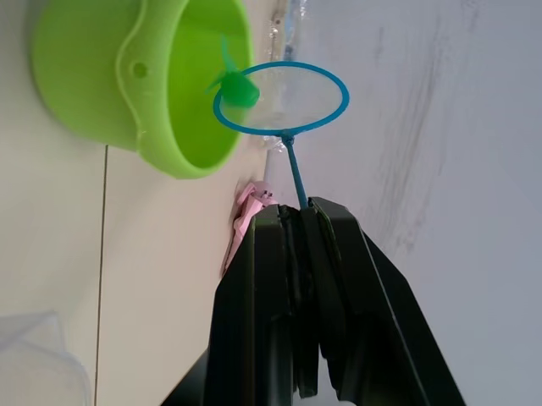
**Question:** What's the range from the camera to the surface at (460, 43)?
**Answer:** 56.2 cm

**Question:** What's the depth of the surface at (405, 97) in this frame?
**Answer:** 62.0 cm

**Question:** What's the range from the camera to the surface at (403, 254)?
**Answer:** 68.5 cm

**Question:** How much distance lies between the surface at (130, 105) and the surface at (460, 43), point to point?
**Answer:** 60.6 cm

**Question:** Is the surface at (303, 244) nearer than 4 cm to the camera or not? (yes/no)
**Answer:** no

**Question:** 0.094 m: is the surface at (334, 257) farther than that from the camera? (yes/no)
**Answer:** no

